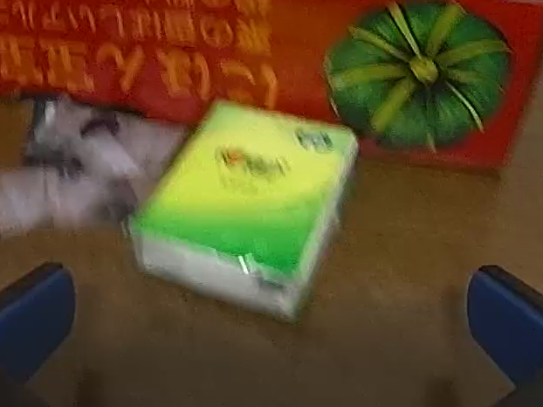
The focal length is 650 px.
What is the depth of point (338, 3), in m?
0.193
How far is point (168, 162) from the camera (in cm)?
22.1
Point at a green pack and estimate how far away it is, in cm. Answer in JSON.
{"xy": [246, 210], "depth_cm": 18.1}
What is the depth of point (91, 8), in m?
0.211
